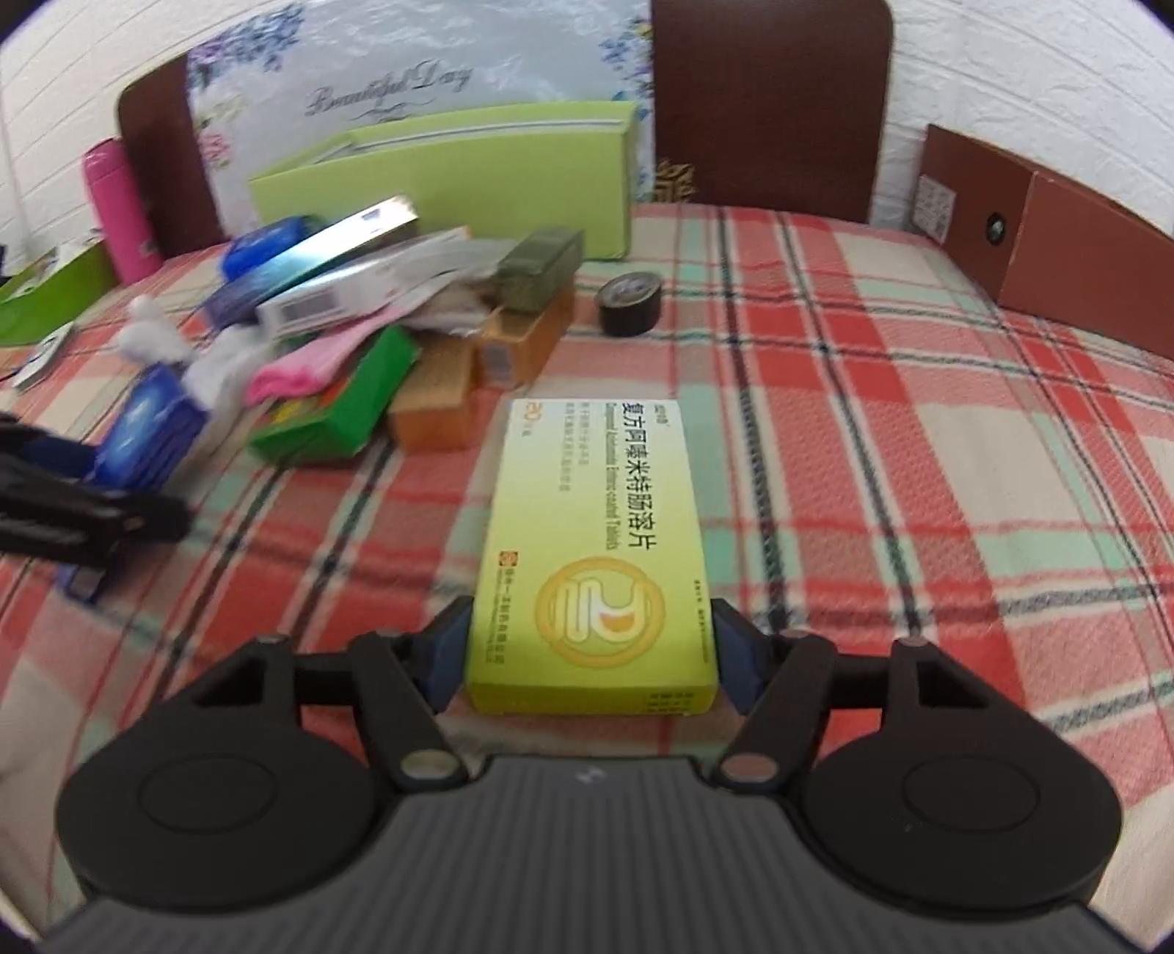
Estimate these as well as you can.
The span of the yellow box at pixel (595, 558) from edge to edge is 6.0 cm.
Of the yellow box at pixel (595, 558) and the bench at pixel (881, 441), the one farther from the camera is the bench.
